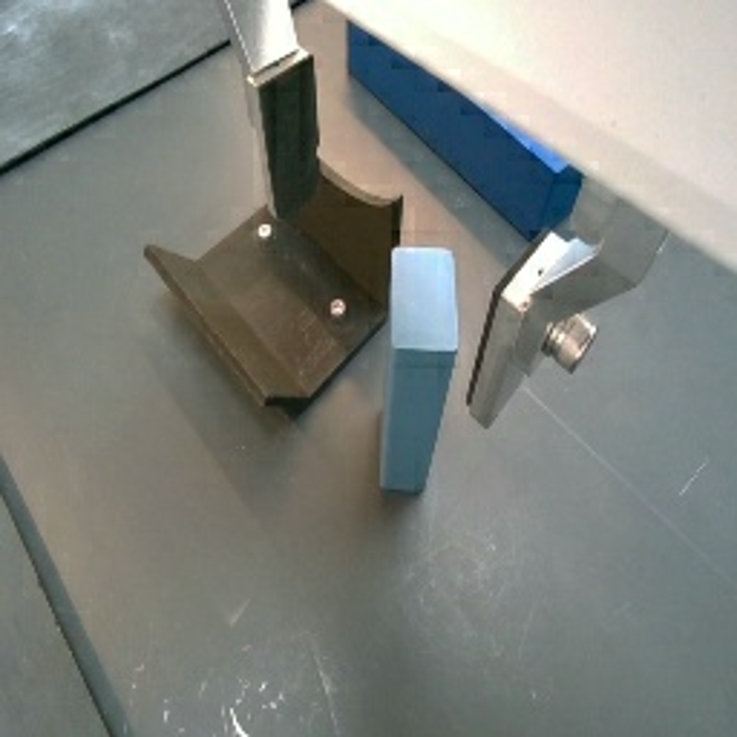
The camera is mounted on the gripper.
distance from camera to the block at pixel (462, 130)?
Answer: 0.344m from the camera.
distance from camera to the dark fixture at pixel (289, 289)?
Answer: 0.304m from the camera.
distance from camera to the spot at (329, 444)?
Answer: 0.263m from the camera.
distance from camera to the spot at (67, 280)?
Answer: 0.316m from the camera.
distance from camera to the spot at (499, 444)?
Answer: 0.263m from the camera.
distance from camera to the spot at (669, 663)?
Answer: 0.213m from the camera.
